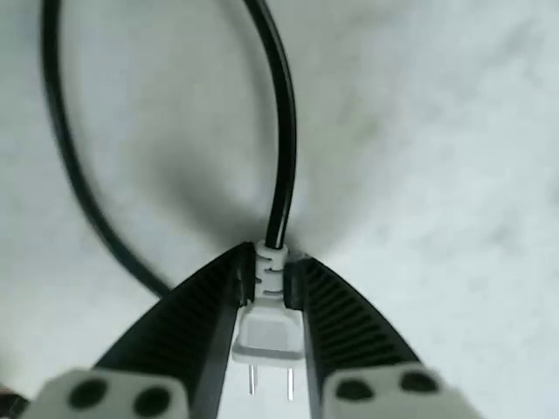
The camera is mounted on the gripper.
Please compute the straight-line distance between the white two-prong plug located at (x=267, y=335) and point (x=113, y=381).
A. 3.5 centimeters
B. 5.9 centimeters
B
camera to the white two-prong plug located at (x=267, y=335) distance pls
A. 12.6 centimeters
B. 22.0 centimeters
A
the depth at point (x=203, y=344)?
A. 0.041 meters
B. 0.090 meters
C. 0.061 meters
B
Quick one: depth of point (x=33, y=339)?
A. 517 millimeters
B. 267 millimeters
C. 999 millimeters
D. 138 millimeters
D
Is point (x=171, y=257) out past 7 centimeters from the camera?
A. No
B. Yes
B
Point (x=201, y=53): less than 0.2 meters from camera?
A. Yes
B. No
A
